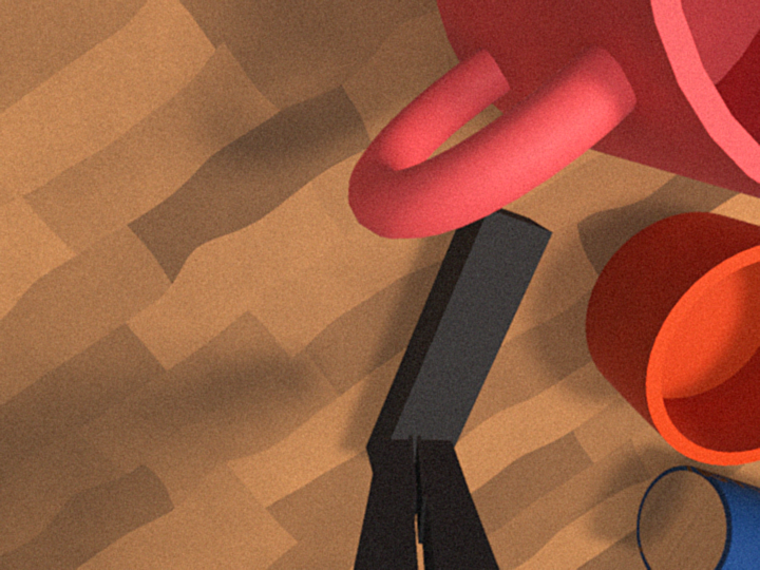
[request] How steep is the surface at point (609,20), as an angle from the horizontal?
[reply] 90°
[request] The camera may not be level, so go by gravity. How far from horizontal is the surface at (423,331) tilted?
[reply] 90°
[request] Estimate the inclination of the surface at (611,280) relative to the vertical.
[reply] 2°
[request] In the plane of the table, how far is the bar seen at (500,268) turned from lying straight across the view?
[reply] 69°
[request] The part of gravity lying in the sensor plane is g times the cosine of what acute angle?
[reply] 68°
